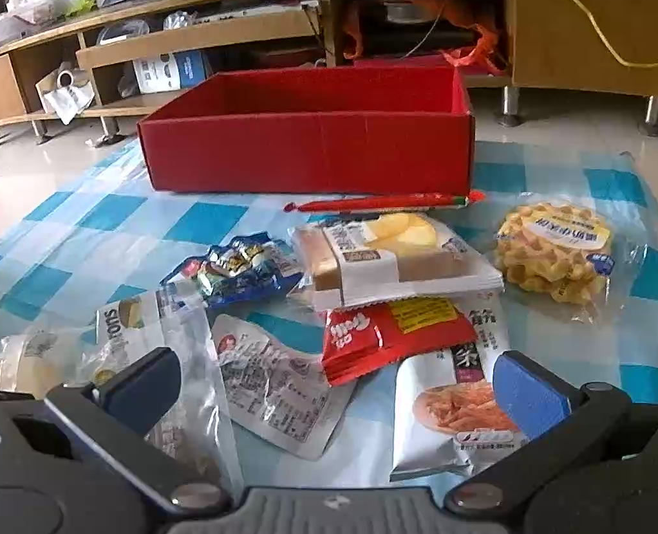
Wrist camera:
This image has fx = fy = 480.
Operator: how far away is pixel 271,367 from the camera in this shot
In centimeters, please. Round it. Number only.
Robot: 24
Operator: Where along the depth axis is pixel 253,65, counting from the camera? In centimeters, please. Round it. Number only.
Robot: 121
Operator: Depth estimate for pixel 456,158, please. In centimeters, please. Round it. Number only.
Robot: 35
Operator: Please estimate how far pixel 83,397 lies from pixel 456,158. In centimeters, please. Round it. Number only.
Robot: 32
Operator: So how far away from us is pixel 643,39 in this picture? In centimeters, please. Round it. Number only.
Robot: 75
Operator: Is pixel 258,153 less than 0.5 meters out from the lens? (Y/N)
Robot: Y
